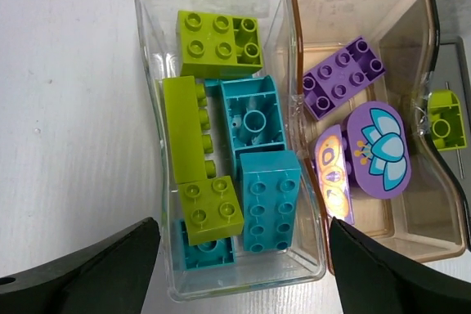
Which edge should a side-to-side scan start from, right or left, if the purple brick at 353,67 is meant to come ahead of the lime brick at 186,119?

Right

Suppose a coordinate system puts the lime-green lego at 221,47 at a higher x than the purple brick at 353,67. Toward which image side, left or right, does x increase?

Left

